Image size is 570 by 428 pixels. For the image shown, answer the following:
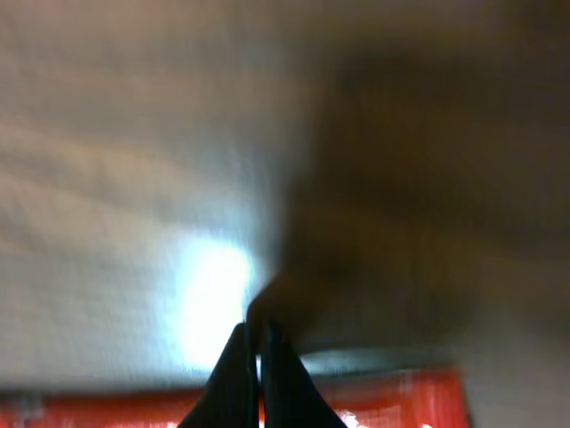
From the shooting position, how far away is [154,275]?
0.096 m

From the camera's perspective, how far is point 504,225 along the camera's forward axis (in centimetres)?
7.9

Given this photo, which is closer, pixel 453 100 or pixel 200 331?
pixel 453 100

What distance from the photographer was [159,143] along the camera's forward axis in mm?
86

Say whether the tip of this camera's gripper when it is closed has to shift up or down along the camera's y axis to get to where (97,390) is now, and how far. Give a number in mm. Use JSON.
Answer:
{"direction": "down", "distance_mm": 19}

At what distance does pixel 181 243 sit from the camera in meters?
0.092

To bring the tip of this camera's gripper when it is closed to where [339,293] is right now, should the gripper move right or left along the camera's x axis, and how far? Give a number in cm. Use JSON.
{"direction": "right", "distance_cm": 2.1}

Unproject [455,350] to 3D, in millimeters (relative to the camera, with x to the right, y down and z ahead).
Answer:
(37, 30, 89)

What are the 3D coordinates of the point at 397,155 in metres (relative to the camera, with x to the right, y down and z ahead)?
(0.022, -0.012, 0.079)

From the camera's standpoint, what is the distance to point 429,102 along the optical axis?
0.247 feet

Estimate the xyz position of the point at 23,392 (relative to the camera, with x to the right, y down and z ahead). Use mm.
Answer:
(-85, 58, 117)

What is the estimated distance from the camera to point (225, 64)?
79 mm

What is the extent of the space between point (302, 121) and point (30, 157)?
0.070m

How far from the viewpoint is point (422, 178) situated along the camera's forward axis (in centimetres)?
7.9

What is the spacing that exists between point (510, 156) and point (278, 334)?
0.058m

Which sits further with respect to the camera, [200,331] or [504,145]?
[200,331]

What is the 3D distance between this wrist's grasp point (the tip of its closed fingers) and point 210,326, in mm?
12

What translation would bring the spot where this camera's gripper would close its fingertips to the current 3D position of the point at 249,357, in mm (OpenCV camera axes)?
(2, -7, -20)

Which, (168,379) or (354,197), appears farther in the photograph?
(168,379)

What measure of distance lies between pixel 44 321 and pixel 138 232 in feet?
0.150

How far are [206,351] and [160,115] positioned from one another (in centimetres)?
6.1

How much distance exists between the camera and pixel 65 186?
93mm

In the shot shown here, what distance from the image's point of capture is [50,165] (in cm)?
9.2

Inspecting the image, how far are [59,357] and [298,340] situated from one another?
0.074 metres

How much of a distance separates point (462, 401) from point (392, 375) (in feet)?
0.053
